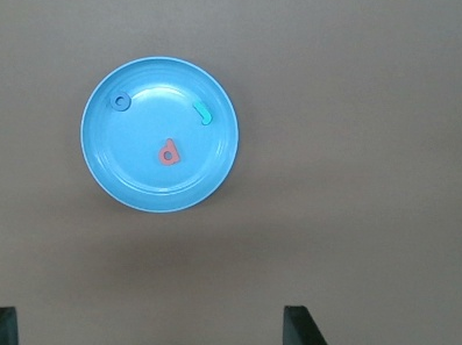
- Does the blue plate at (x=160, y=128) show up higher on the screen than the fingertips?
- Yes
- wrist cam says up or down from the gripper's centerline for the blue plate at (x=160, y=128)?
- Up
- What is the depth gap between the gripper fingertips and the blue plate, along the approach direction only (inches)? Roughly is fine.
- 17 inches
